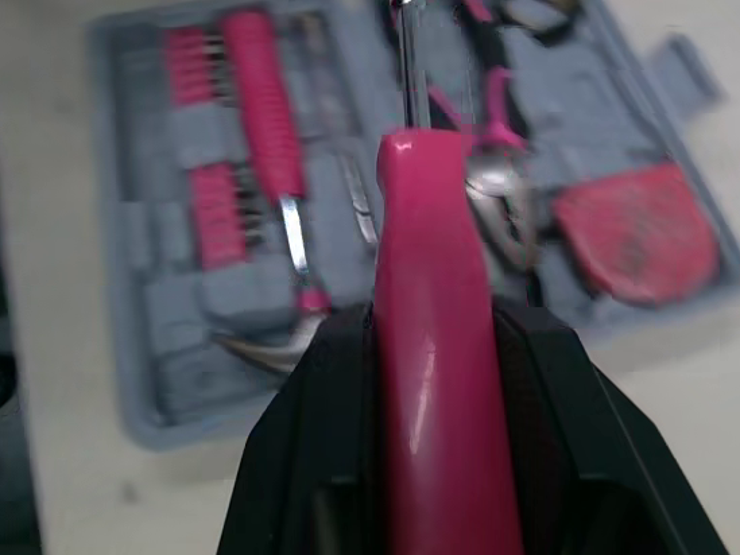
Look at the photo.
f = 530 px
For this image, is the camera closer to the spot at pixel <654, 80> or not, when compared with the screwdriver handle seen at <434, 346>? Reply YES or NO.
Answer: NO.
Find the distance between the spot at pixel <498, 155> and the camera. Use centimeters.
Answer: 23.0cm from the camera.
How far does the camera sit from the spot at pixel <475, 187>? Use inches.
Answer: I'd estimate 8.8in.
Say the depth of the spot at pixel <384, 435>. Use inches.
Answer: It's 3.0in away.
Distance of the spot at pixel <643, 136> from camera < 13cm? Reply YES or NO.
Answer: NO.
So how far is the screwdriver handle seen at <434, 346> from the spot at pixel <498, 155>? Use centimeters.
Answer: Roughly 17.0cm.
